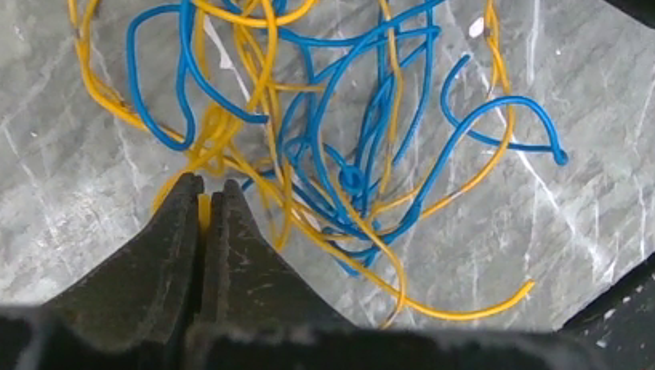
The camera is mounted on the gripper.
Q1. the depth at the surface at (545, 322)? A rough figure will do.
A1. 12 inches

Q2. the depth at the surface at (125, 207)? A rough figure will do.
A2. 8 inches

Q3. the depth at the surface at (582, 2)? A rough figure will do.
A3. 10 inches

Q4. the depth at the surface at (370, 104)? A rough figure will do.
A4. 9 inches

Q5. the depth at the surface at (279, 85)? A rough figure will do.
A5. 8 inches

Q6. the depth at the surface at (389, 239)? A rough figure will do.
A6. 10 inches

